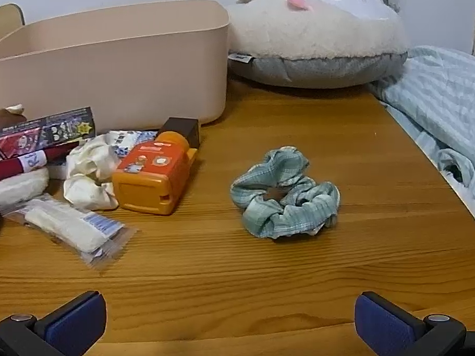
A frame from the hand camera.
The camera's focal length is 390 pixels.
To look directly at the orange bottle located at 148,181, should a person facing the camera head-on turn left or right?
Options: left | right

right

If the left and right halves of the photo were swapped, would the beige container located at 143,64 end up in the right half?
Options: no | yes

yes

